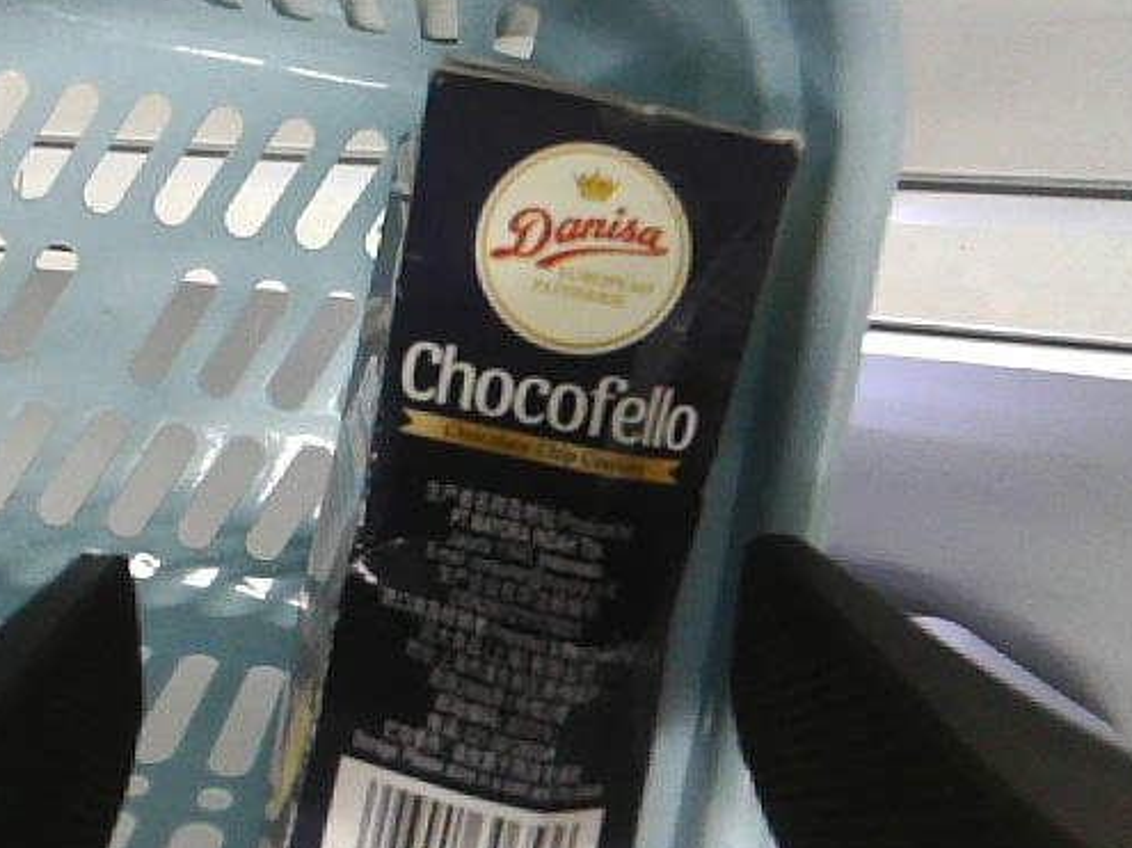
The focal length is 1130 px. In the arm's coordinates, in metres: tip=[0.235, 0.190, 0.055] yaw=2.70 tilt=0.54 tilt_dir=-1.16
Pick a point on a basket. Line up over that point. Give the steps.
Basket: at (58, 108)
Spot straight below the gripper: (452, 610)
Error right in the picture ≈ -0.148 m
Error up in the picture ≈ 0.082 m
Picture right, in the arm's axes = (cos(yaw), sin(yaw)) = (cos(2.70), sin(2.70)) = (-0.904, 0.427)
Picture up, in the arm's axes = (-sin(yaw), cos(yaw)) = (-0.427, -0.904)
Move = error right × picture right + error up × picture up = -0.148 × (-0.904, 0.427) + 0.082 × (-0.427, -0.904) = (0.099, -0.137) m
Goal = tip + move = (0.235, 0.190) + (0.099, -0.137) = (0.334, 0.053) m
Length of the move = √(0.099² + (-0.137)²) = 0.169 m
Lined up before the move (within 0.02 m)? 0.169 ≥ 0.02, so no
